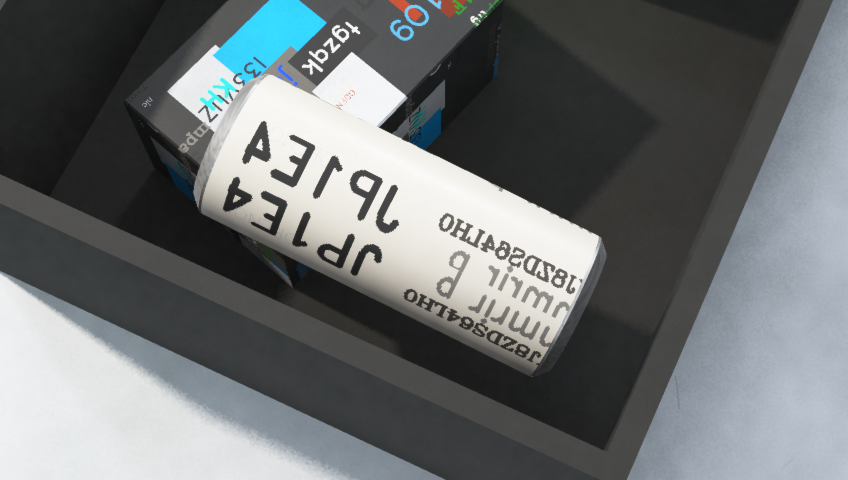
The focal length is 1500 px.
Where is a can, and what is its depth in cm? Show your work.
Location: (399, 224)
Edges: (214, 133), (581, 314)
Span in pixels = sqrt((581 - 214)**2 + (314 - 133)**2) = 409 px
True span ~ 13.3 cm
Distance from the camera = focal length * true span / span in pixels = 1500 * 13.3 / 409 = 48.8 cm
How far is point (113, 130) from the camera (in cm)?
61.7
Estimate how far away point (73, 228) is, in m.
0.478
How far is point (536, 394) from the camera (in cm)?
57.8
